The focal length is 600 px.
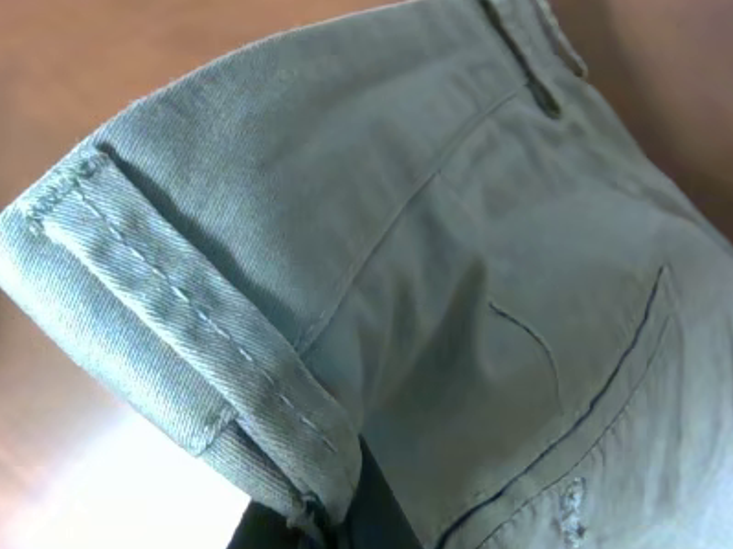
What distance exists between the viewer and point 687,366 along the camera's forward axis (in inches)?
10.25

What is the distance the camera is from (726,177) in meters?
0.279

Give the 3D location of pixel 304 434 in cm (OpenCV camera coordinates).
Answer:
(-0.9, 2.2, 8.3)

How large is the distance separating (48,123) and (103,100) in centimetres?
3.7

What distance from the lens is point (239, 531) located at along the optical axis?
0.067 m

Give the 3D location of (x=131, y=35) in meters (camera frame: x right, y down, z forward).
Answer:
(-0.134, -0.136, 0.326)

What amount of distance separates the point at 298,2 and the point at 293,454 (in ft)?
0.949

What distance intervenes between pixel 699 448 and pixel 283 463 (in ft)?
0.778

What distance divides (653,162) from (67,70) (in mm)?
316

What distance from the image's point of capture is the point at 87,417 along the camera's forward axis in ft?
1.016

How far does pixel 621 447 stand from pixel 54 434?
282 mm

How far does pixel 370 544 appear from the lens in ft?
0.209

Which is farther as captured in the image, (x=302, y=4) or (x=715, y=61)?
(x=302, y=4)

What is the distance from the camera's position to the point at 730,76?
282 mm

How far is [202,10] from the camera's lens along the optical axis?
32.1 cm

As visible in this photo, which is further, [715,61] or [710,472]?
[715,61]

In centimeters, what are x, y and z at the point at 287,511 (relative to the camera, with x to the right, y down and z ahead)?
(-1.0, 2.8, 7.1)

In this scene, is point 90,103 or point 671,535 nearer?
point 671,535

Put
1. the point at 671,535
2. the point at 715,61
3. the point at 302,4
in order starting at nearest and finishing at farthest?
1. the point at 671,535
2. the point at 715,61
3. the point at 302,4

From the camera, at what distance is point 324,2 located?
0.311 metres

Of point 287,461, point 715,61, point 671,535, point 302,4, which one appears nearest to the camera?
point 287,461

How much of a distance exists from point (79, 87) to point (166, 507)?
238 mm

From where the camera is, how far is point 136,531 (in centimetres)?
30.3
